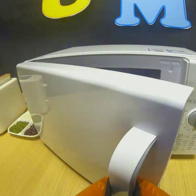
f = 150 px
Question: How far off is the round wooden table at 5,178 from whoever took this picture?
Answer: The camera is separated from the round wooden table at 5,178 by 11.4 in.

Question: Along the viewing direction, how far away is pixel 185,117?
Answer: In camera coordinates, pixel 185,117 has a depth of 9.8 in.

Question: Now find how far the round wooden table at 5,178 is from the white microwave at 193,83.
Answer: The direct distance between the white microwave at 193,83 and the round wooden table at 5,178 works out to 18.9 in.

